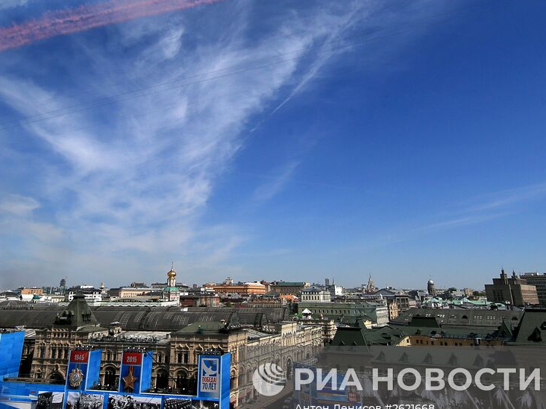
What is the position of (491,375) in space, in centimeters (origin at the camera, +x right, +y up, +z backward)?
(3308, -2611, -7977)

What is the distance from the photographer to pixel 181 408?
72.2 m

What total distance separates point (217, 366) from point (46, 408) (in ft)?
93.2

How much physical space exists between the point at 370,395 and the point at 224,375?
26.3 m

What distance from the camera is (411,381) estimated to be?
83.6 meters

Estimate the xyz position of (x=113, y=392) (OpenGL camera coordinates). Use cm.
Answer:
(-2459, -2841, -7443)

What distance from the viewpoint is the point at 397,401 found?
3218 inches

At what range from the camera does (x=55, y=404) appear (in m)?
75.1

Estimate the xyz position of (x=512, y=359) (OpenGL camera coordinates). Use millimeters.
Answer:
(38753, -25262, -85414)

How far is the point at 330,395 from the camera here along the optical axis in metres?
83.7

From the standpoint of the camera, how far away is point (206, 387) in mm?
72193

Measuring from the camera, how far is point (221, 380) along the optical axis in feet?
237

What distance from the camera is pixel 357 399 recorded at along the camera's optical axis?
275 ft

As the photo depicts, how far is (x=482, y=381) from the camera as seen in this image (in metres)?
79.6

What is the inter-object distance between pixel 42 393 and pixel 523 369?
7507 cm
